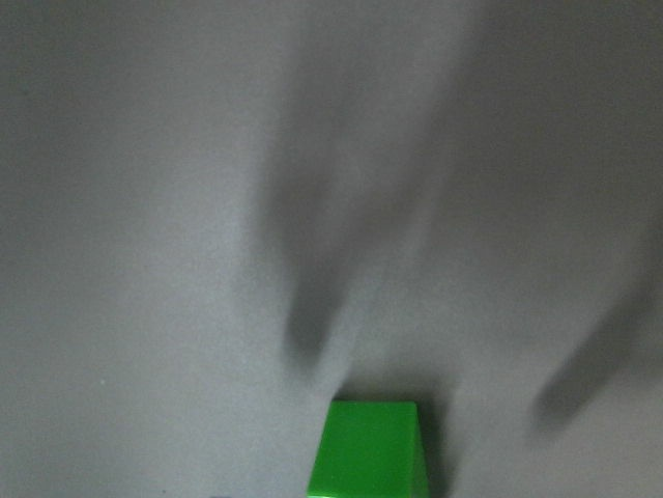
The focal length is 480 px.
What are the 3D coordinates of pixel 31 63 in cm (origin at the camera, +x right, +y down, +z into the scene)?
(-8.5, -5.2, 13.4)

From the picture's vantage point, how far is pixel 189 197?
14.5 centimetres

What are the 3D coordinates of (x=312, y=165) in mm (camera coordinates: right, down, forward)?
(-6, -23, 132)

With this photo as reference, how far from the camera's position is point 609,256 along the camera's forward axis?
128 mm

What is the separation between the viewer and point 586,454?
16.3 centimetres

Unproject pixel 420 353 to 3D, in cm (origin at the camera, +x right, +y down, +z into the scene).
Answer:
(2.8, 3.4, 15.6)

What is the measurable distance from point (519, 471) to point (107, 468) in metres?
0.181

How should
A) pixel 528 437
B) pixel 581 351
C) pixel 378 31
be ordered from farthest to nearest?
pixel 528 437, pixel 581 351, pixel 378 31

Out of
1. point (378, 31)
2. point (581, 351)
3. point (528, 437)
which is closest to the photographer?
point (378, 31)

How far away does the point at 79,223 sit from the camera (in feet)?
0.517

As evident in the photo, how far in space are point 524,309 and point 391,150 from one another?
6.2 cm

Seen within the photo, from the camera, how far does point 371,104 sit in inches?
4.77

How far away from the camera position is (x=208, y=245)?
0.498ft

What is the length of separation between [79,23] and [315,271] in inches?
3.68

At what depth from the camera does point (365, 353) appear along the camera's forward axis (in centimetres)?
16.0

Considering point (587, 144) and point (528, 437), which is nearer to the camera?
point (587, 144)

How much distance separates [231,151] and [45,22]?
5.9cm

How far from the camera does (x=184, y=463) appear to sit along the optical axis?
21.0 centimetres

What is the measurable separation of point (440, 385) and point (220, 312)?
7.9 cm

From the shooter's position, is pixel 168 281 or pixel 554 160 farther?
pixel 168 281

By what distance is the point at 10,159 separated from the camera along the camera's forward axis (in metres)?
0.151

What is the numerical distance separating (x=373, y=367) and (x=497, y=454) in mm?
57

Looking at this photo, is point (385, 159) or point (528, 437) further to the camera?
point (528, 437)
